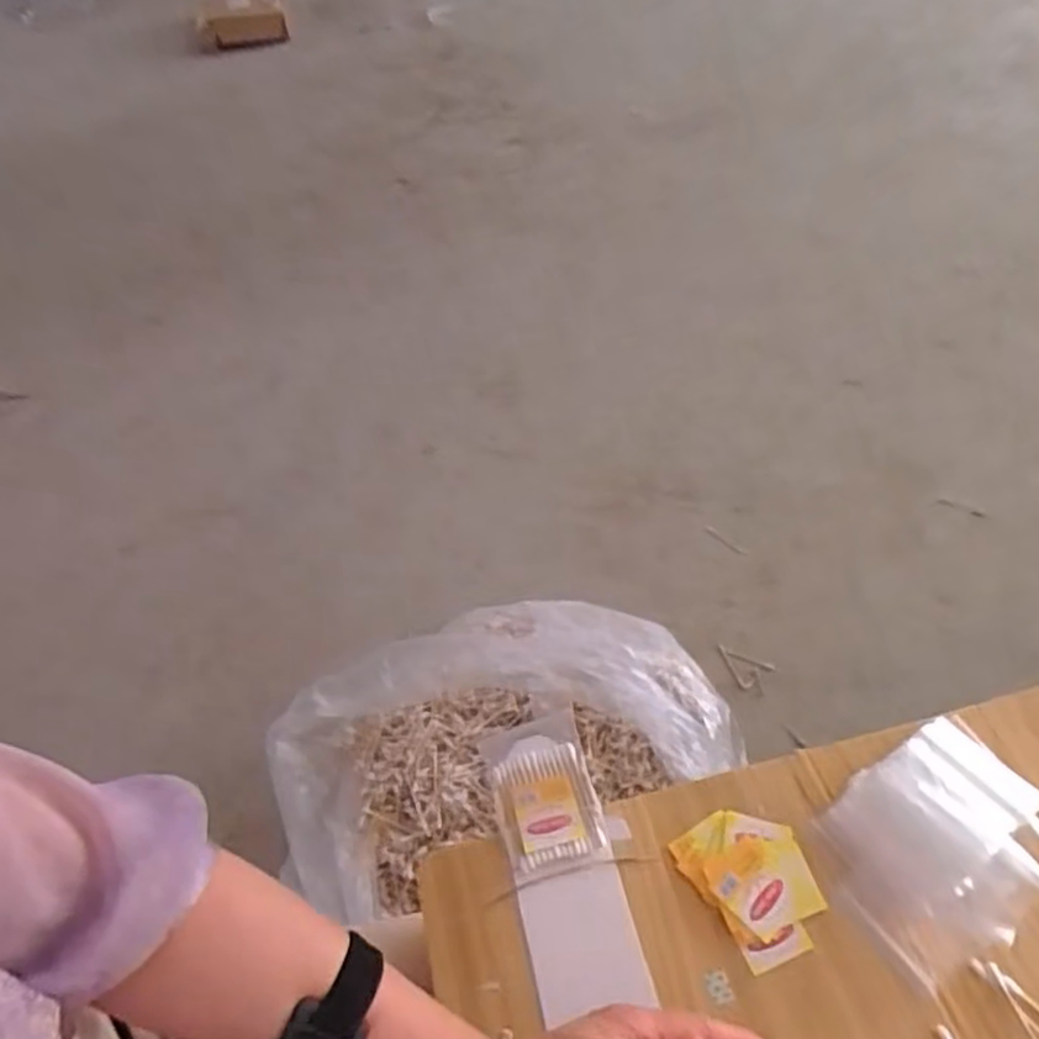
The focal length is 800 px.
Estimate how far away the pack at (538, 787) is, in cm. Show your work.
Edges: (520, 726), (566, 872)
Actual size ≈ 9.5 cm
Size in the image = sqrt((566 - 520)^2 + (872 - 726)^2) = 153 px
Depth = focal length * actual size / size in the image = 800 * 9.5 / 153 = 49.7 cm
